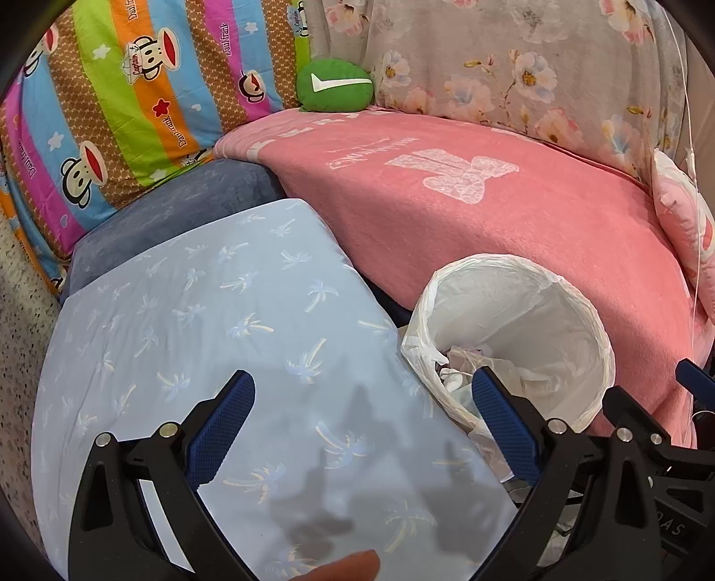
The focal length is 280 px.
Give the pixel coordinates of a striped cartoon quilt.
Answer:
(112, 112)

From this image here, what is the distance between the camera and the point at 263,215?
0.48 metres

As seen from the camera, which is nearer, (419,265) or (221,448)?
(221,448)

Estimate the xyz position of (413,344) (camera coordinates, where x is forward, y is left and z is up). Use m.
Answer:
(0.253, -0.046, -0.049)

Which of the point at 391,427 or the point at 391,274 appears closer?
the point at 391,427

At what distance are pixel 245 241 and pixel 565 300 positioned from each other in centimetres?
48.9

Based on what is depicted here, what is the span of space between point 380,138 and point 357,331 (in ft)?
1.93

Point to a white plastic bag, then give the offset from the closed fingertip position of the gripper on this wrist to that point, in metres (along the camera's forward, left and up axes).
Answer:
(595, 331), offset (0.114, -0.283, -0.013)

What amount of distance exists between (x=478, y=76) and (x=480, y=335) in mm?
877

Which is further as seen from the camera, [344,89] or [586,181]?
[344,89]

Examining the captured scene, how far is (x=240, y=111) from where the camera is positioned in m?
0.84

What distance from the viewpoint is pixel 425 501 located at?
165 millimetres

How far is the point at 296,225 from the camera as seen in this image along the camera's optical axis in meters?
0.44

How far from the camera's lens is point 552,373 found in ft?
1.06

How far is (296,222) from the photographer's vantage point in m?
0.45

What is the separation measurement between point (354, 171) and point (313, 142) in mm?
264

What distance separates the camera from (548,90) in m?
0.53

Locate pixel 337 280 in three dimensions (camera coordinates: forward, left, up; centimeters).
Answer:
(34.5, 3.3, 1.5)

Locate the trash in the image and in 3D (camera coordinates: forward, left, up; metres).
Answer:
(456, 367), at (0.387, -0.140, -0.113)

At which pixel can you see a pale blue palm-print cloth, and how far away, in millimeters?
[201, 313], 314 millimeters

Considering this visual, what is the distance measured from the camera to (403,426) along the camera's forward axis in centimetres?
21.3
